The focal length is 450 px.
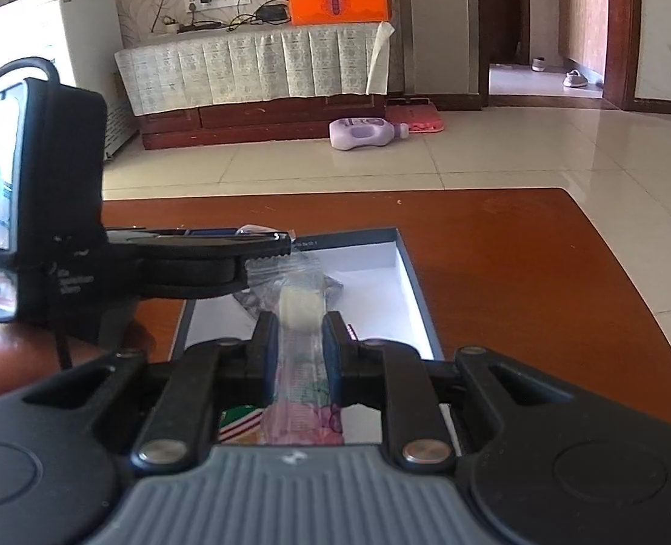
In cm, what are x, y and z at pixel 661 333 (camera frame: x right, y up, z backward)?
(28.4, -6.4, -31.4)

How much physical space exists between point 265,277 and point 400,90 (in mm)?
2246

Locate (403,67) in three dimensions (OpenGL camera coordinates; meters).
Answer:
(0.368, 1.035, -2.120)

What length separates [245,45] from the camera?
1710mm

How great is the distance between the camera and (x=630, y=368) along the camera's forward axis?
0.966ft

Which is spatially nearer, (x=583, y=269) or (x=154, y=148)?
(x=583, y=269)

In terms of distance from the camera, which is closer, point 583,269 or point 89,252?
point 89,252

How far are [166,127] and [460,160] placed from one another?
136.8 cm

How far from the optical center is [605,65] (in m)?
2.267

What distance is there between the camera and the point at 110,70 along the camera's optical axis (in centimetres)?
187.9

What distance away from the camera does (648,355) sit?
0.300m

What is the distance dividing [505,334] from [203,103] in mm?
1901

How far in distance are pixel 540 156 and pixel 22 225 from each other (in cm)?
193.0

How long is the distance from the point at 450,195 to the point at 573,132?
1.843 metres

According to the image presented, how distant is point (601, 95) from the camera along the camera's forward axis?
2.453 meters

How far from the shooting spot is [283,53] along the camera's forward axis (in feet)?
5.661

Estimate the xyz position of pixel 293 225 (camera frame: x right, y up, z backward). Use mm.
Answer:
(-47, 53, -497)

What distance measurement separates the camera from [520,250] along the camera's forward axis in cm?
43.2

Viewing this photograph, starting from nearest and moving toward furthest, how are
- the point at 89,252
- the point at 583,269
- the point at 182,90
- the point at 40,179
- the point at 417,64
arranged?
1. the point at 40,179
2. the point at 89,252
3. the point at 583,269
4. the point at 182,90
5. the point at 417,64

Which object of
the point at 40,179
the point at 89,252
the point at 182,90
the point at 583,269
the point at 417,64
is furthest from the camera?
the point at 417,64

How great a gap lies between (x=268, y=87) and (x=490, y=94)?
137.9 centimetres

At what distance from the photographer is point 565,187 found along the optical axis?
1494 millimetres
